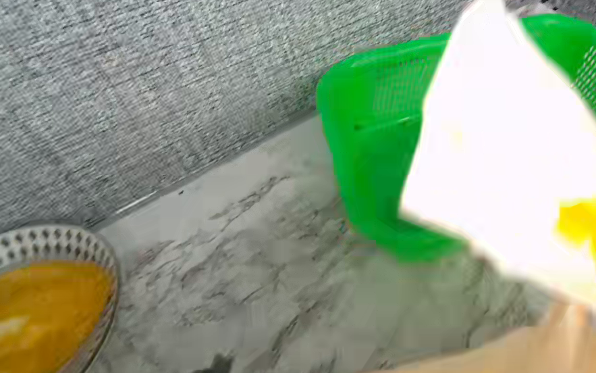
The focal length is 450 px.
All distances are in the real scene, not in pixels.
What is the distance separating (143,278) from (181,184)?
0.11m

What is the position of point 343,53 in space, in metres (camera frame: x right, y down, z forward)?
(0.065, -0.176, 0.635)

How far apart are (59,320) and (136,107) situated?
0.21 m

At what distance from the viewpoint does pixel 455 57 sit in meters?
0.08

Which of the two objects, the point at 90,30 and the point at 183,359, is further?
the point at 90,30

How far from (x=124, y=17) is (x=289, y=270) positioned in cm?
28.8

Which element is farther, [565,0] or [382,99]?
[565,0]

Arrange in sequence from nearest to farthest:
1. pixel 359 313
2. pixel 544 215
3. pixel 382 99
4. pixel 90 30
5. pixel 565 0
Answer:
pixel 544 215 < pixel 359 313 < pixel 90 30 < pixel 382 99 < pixel 565 0

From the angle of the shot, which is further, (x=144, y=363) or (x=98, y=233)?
(x=98, y=233)

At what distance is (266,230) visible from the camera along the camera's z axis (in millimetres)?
531

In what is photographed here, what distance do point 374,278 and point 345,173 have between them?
0.360 feet

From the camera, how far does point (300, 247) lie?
509 mm

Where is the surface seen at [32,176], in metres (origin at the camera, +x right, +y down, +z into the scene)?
(-0.257, -0.015, 0.565)

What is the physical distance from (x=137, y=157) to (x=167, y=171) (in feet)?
0.13

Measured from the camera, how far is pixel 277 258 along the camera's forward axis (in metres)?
0.51

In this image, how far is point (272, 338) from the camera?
45.9 cm

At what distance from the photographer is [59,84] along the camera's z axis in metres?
0.52

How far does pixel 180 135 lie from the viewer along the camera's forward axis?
607 millimetres

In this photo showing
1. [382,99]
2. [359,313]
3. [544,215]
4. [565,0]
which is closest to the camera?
[544,215]

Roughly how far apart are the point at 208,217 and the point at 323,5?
0.911 ft

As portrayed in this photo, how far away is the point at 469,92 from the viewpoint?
0.268ft

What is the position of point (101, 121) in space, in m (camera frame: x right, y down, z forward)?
(-0.197, -0.068, 0.559)

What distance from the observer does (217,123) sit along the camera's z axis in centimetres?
61.9
